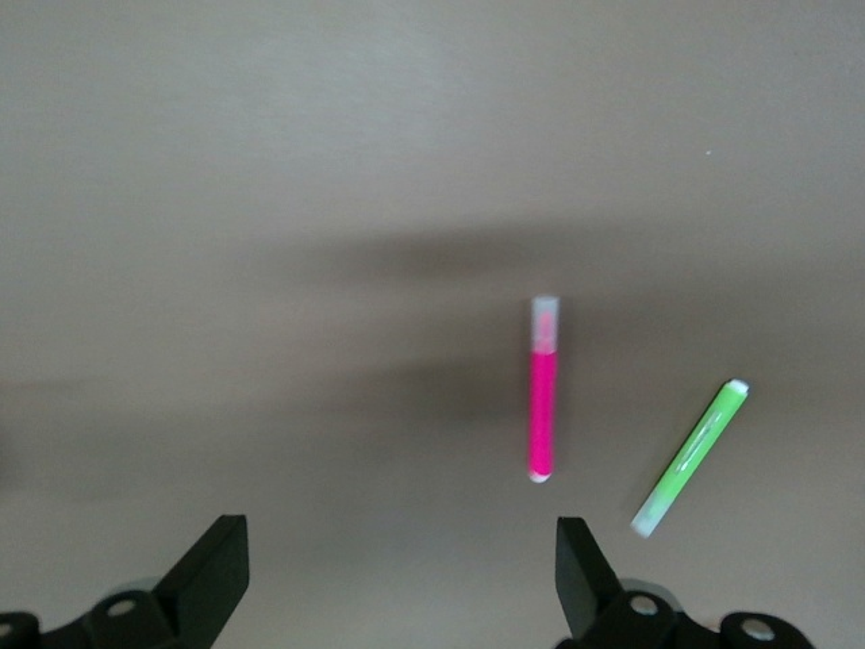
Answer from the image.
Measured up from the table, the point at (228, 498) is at 0.0cm.
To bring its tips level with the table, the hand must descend 18.2cm.
